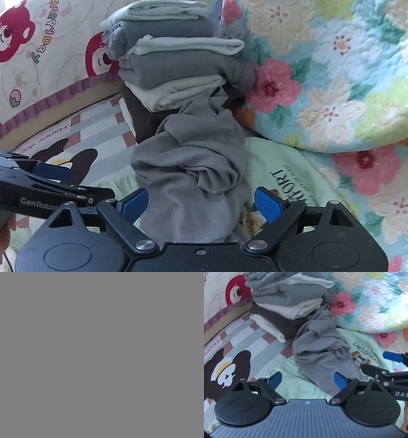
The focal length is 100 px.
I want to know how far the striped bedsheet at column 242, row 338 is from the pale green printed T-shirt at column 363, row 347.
~22.5 in.
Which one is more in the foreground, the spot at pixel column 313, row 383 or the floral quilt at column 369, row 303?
The spot at pixel column 313, row 383.
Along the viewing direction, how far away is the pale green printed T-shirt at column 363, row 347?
~14.7 in.
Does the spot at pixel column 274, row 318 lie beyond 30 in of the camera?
No.
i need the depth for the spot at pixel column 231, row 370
~11.5 in.
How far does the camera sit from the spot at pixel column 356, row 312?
~15.7 in.
